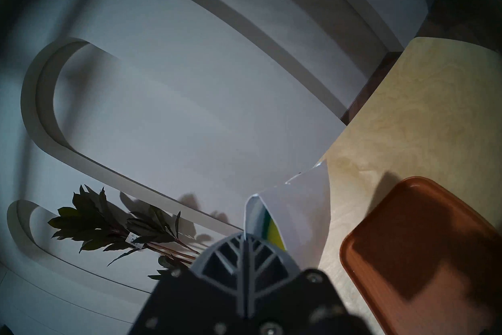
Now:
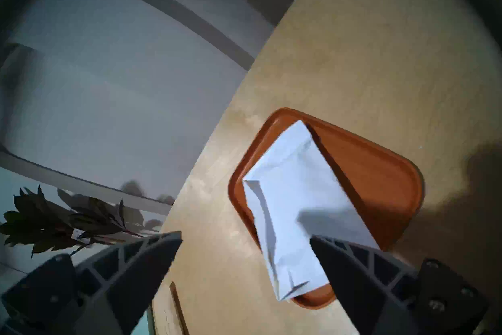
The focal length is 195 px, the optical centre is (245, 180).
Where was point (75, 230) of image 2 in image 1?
[131, 234]
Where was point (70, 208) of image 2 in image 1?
[129, 213]
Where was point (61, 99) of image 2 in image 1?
[135, 109]
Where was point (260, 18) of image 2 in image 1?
[334, 46]
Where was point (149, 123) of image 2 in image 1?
[215, 142]
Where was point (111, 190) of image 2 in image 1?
[169, 200]
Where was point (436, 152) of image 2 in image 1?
out of view
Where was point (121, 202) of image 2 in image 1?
[179, 213]
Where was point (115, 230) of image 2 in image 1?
[168, 240]
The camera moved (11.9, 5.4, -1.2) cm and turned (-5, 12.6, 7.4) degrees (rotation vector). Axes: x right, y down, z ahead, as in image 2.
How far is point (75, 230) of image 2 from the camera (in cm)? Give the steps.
Match in image 1: (131, 234)
Lens distortion: too large to triangulate
Depth by eye ≈ 115.2 cm
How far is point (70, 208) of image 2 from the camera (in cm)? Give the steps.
Match in image 1: (129, 213)
Lens distortion: too large to triangulate
Depth by eye ≈ 122.6 cm
